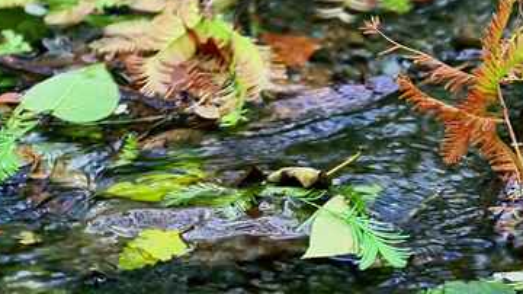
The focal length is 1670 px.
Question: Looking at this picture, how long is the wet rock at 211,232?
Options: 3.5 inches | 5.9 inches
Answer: 5.9 inches

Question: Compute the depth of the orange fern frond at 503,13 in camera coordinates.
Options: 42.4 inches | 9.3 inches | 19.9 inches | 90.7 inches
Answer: 42.4 inches

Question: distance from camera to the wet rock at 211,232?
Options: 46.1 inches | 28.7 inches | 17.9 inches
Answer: 46.1 inches

